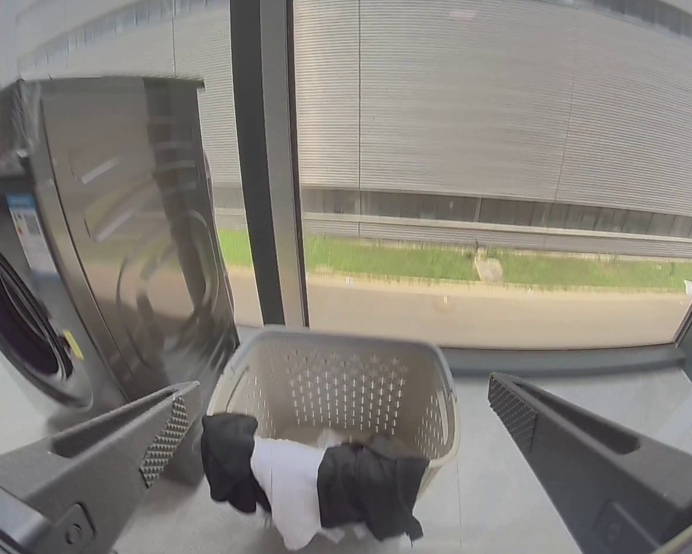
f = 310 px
Q: Give me the depth of the spot at (625, 194).
A: 88.2 cm
B: 59.8 cm
C: 130.2 cm
D: 192.2 cm
A: B
Q: How far away does the spot at (571, 296) sit from the point where this was shot?
A: 78.5 cm
B: 43.3 cm
A: A
Q: Verify: the spot at (297, 151) has smaller depth from the camera than the spot at (160, 248).
A: No
B: Yes
A: A
